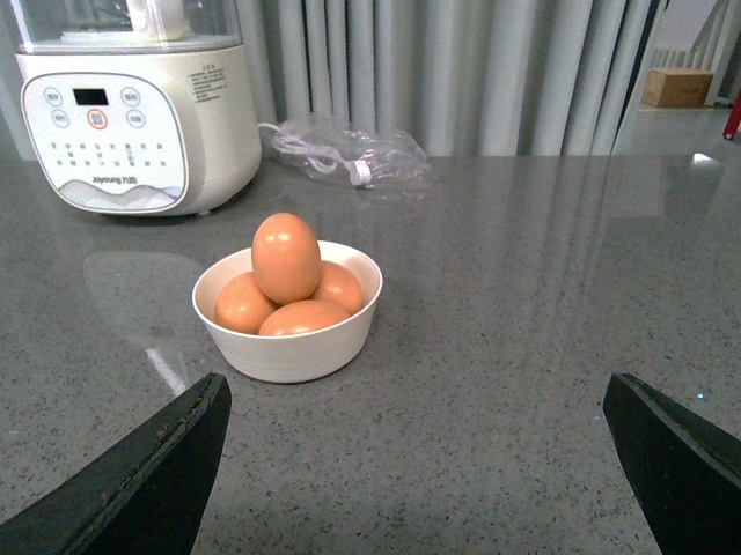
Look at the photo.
Would moving the gripper 5.4 cm in its pointing direction leave it still before the white bowl at (288, 353)?
yes
Give the depth of the white kitchen appliance at (132, 109) relative to the camera. Roughly is fine.
41 cm
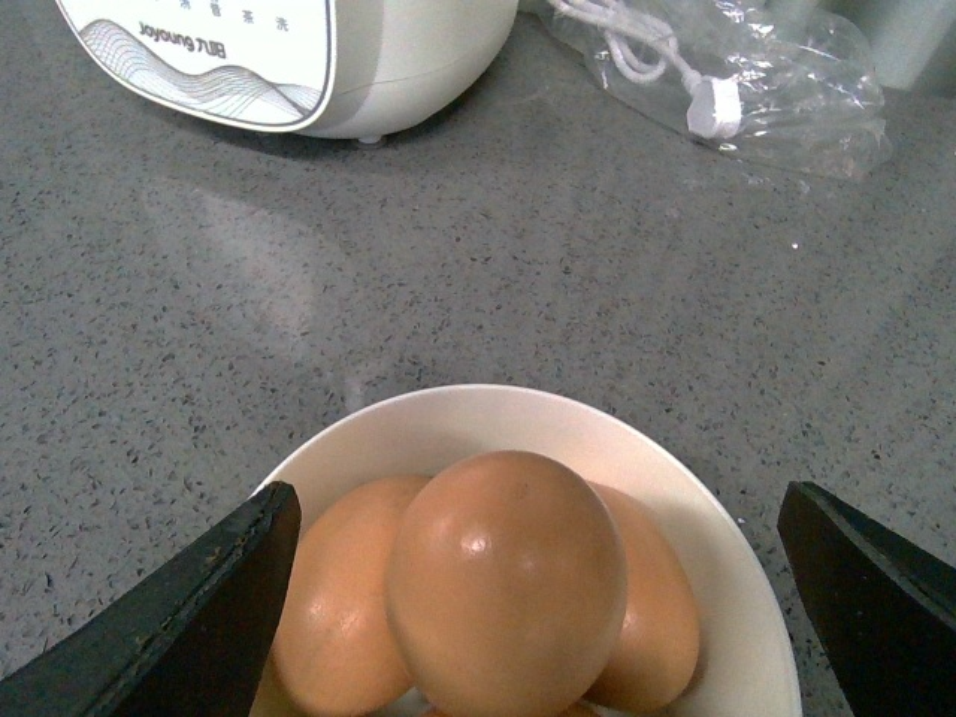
Give the depth of the egg at (508, 583) relative to the camera. Roughly is fine.
9 cm
